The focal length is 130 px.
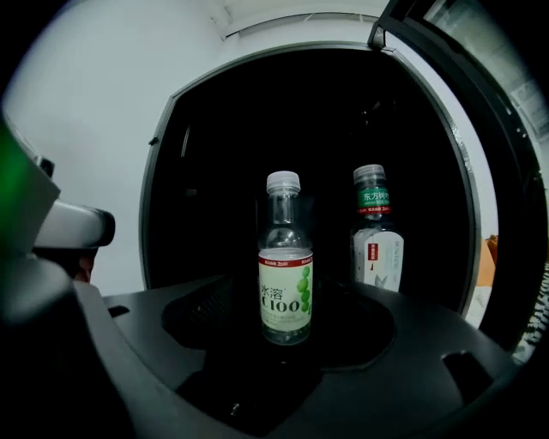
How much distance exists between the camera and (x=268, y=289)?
12.1 cm

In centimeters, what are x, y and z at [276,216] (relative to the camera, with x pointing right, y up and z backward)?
(0.3, -0.2, -14.4)

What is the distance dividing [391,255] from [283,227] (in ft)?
0.382

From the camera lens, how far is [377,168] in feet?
0.398

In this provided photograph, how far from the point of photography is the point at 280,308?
0.370 ft

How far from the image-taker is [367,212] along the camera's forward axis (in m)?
0.127

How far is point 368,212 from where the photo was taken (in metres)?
0.126

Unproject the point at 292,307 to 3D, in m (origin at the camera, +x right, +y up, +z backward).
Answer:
(0.019, -0.092, -0.112)

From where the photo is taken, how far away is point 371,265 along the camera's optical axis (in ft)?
0.357

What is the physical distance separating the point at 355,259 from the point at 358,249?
13 mm

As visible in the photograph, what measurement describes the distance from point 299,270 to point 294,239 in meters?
0.031

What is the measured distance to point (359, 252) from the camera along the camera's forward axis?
0.399 feet

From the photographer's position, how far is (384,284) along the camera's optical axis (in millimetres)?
100

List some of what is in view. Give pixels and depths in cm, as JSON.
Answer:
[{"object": "dark-cap bottle", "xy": [375, 231], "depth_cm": 11.4}, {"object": "green-label bottle", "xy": [286, 274], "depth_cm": 11.8}]
